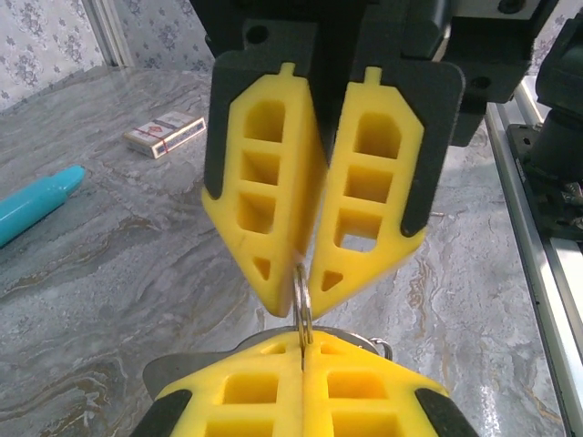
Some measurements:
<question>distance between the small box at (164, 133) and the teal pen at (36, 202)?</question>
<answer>16.2cm</answer>
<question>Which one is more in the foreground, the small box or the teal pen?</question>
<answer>the teal pen</answer>
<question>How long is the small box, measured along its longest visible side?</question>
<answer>9.7cm</answer>
